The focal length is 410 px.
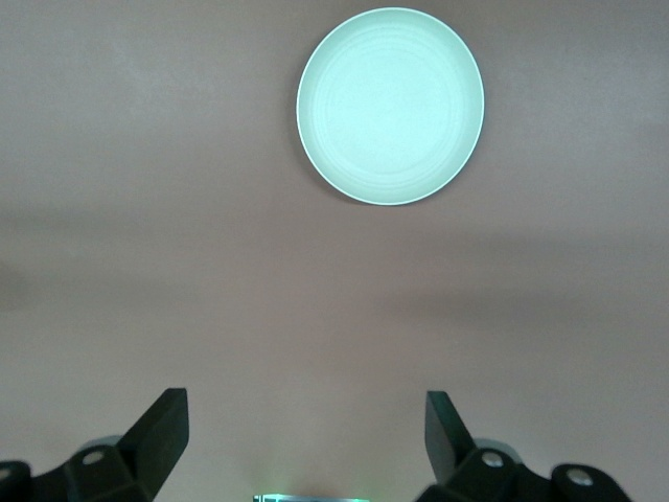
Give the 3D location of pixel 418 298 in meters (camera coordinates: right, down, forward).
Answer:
(0.115, 0.065, 0.570)

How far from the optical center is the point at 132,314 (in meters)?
0.583

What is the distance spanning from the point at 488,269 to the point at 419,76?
0.270 meters

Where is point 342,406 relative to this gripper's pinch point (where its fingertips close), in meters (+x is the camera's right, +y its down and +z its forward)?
(0.019, 0.175, 0.453)

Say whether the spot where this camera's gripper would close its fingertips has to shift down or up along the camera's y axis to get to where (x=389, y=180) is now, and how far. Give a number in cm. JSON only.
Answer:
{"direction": "up", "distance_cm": 15.3}

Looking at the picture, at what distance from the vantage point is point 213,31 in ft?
1.598

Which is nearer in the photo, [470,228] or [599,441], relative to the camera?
[470,228]

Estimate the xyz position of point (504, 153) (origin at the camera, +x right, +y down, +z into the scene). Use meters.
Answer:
(0.215, -0.128, 0.519)

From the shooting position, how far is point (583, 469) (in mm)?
97

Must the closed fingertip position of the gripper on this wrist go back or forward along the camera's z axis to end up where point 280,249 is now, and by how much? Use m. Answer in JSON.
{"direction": "forward", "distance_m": 0.392}

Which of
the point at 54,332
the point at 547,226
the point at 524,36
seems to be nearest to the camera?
the point at 524,36

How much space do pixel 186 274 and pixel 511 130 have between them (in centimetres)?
47.5

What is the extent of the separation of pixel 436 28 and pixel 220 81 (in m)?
0.268

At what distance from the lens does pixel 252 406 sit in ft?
2.032

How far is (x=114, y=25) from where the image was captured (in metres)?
0.486

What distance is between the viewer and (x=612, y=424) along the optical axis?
24.26 inches

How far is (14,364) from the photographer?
0.605 metres

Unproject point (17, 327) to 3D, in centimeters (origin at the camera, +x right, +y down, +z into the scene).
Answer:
(-47.1, 11.1, 59.0)

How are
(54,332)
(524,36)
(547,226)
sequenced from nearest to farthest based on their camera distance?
1. (524,36)
2. (547,226)
3. (54,332)

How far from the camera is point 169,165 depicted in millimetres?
529

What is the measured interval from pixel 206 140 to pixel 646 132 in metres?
0.563

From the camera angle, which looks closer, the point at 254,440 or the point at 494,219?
the point at 494,219

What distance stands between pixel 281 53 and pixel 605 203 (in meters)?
0.463

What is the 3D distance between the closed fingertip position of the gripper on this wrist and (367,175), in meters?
0.394

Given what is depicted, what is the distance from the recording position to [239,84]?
1.648 feet

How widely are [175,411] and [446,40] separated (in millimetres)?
488
